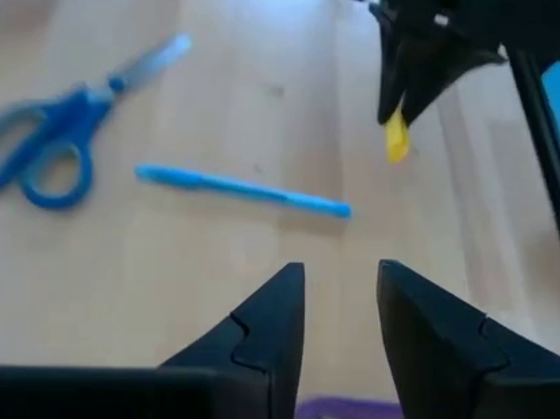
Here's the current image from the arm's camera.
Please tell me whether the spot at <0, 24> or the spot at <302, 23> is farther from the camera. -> My answer is the spot at <302, 23>.
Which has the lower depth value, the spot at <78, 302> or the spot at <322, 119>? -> Pretty sure it's the spot at <78, 302>.
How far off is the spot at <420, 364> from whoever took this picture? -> I'd say 7.6 centimeters.
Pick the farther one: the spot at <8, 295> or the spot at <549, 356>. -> The spot at <8, 295> is more distant.
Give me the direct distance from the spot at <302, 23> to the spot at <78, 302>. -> My estimate is 30.5 centimeters.
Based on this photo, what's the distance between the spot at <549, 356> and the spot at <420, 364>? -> Roughly 2.2 centimeters.
